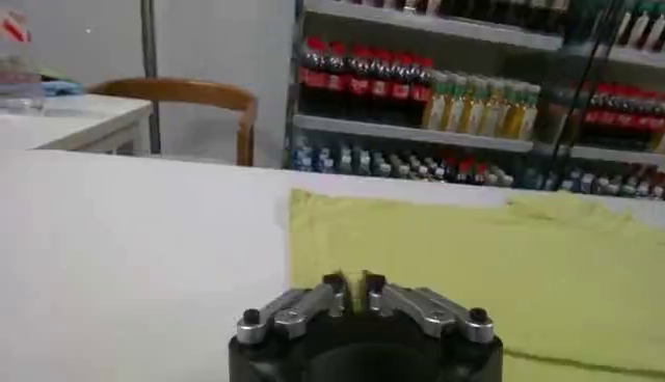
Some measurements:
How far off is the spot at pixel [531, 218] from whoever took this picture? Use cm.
41.1 centimetres

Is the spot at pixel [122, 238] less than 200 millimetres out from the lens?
no

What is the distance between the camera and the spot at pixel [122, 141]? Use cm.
67.5 centimetres

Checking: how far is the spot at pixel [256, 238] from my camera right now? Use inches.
11.6 inches

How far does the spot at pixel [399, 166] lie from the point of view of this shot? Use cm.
127.7 centimetres

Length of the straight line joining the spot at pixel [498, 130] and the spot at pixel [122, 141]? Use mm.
1195 millimetres

